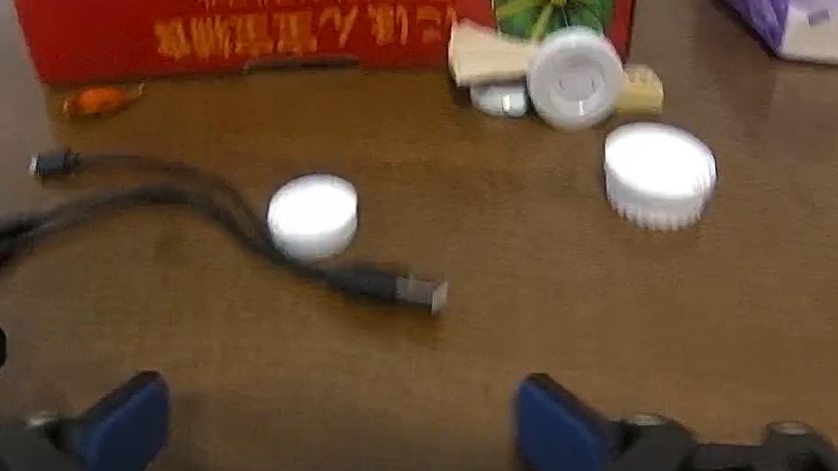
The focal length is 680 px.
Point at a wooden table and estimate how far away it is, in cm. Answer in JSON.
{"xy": [800, 341], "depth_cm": 17.2}
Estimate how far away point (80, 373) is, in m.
0.19
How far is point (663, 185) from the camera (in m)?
0.21
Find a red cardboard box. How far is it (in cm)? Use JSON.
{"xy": [328, 14], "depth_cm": 31.5}
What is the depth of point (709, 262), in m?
0.20
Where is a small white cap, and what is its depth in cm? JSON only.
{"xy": [311, 216], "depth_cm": 22.6}
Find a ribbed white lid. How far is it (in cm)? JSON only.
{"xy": [659, 171], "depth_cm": 21.8}
